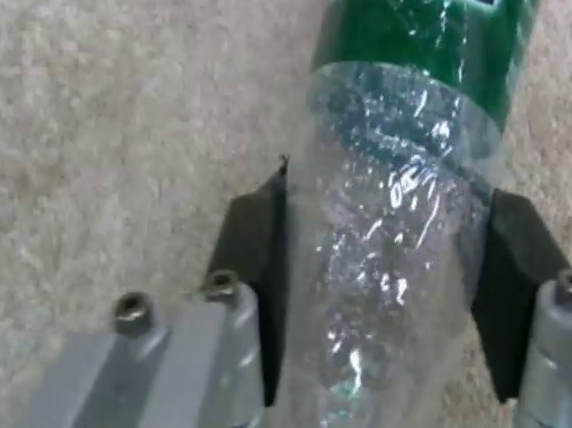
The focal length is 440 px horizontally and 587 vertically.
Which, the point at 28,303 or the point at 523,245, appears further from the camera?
the point at 28,303

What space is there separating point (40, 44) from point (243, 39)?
65 mm

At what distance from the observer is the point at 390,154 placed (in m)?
0.097

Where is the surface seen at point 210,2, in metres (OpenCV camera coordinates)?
(-0.025, -0.055, 0.152)

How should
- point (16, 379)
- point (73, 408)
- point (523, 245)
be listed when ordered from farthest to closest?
point (16, 379)
point (523, 245)
point (73, 408)

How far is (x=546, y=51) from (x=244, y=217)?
123mm

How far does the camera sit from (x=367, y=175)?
9.9 centimetres

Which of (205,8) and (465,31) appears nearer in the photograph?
(465,31)

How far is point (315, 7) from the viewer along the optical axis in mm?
152

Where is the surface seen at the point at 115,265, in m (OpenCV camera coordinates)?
(-0.051, 0.012, 0.139)

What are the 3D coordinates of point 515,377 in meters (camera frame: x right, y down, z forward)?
(0.050, 0.027, 0.091)

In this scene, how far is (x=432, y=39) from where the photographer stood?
9.8 centimetres

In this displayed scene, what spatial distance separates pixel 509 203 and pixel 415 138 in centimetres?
2.9

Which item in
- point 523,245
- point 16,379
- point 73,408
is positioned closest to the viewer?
point 73,408

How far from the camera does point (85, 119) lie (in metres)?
0.146

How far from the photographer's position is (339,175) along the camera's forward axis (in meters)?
0.102

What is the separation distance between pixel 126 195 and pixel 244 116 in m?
0.041

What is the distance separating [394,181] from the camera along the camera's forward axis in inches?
3.79

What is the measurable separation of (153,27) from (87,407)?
107mm

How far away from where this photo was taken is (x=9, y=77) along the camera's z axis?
149mm

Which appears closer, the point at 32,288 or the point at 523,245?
the point at 523,245

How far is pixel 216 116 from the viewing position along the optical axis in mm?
146

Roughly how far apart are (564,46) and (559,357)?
0.112 metres
